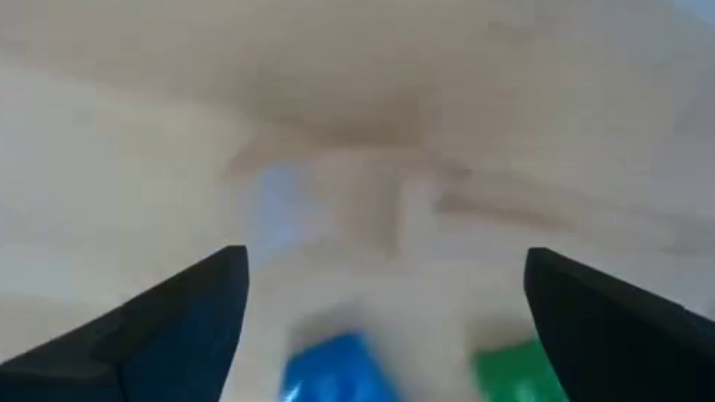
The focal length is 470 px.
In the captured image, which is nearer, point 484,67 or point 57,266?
point 484,67

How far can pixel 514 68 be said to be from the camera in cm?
13.4

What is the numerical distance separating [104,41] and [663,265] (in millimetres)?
193

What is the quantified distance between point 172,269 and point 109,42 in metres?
0.080

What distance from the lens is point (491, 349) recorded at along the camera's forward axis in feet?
0.582

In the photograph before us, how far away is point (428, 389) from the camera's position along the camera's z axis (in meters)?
0.187

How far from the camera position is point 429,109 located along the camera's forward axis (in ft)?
0.458

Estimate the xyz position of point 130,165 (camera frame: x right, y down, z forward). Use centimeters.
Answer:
(-7.5, -1.2, 15.1)

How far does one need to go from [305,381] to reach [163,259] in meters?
0.070

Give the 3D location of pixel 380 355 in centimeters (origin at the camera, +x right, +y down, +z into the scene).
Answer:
(0.9, 5.9, 18.1)

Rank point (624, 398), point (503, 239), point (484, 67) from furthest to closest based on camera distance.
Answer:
point (503, 239), point (484, 67), point (624, 398)

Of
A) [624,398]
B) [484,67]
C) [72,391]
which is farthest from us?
[484,67]

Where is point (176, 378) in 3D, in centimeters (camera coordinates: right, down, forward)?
(-2.7, 2.7, 7.0)

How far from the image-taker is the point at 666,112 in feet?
0.451

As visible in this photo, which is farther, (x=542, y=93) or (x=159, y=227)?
(x=159, y=227)

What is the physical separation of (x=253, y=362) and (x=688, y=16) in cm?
18.4

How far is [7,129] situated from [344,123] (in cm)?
11.1

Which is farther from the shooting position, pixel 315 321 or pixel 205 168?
pixel 315 321

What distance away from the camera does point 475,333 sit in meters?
0.174

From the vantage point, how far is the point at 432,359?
18.1 centimetres

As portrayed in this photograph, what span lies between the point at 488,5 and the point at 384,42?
3.0 cm

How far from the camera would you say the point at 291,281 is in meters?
0.169

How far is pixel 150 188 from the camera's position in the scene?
155 millimetres
